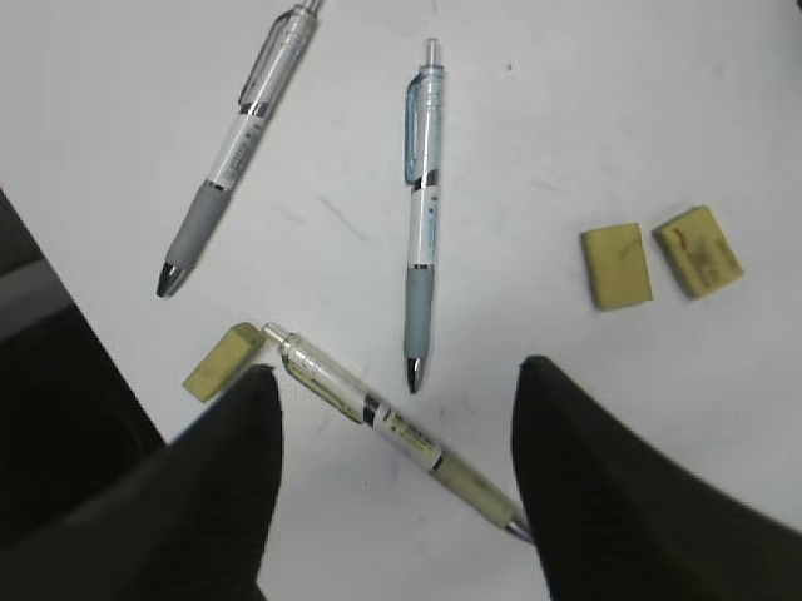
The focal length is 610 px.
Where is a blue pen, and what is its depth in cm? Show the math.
Position in the image: (424, 212)
Edge pixels: (413, 392), (426, 41)
Span in pixels = sqrt((426 - 413)^2 + (392 - 41)^2) = 351 px
Real span: about 14.9 cm
Distance = focal length * real span / span in pixels = 610 * 14.9 / 351 = 25.9 cm
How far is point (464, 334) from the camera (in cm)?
26.6
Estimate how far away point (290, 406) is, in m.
0.27
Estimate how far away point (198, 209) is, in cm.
25.9
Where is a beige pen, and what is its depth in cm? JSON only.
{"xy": [389, 426], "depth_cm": 26.1}
